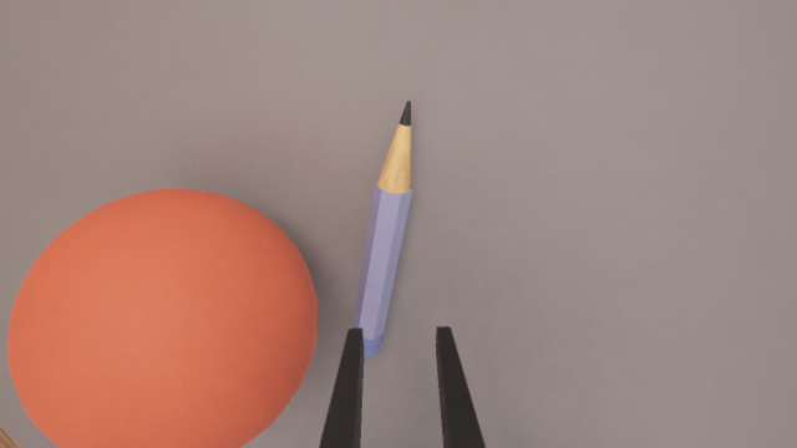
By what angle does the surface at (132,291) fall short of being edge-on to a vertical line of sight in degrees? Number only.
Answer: 40
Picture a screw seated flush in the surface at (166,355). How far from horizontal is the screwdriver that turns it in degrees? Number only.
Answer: 53
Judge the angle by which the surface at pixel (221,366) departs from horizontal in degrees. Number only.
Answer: 50
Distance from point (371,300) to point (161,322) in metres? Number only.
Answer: 0.065
